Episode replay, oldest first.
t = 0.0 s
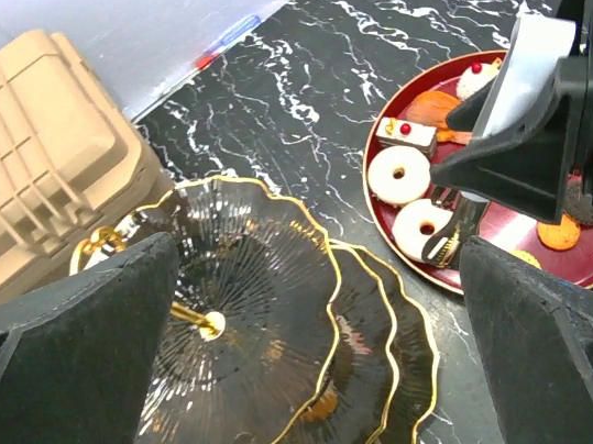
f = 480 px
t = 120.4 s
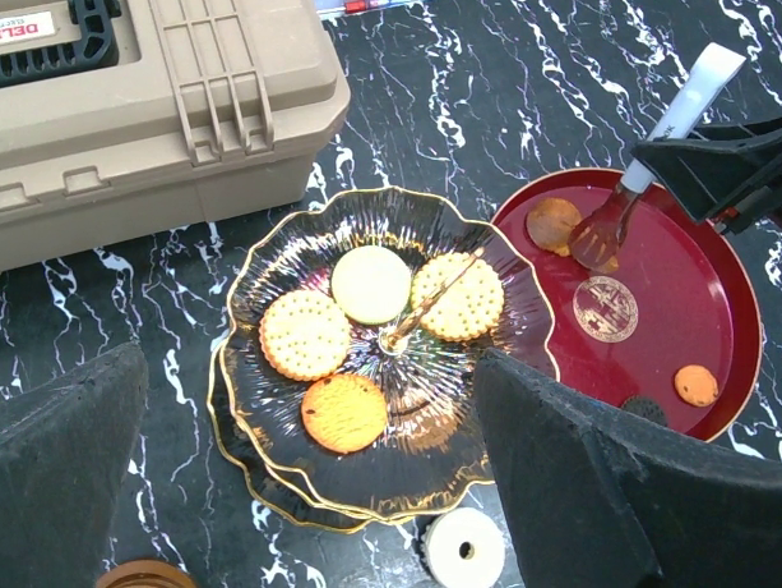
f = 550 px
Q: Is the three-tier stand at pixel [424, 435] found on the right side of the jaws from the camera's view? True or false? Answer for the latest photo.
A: true
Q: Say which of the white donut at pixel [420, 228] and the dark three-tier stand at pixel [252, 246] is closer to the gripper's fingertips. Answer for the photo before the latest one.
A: dark three-tier stand
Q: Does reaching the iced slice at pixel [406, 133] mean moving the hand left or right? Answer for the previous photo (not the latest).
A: right
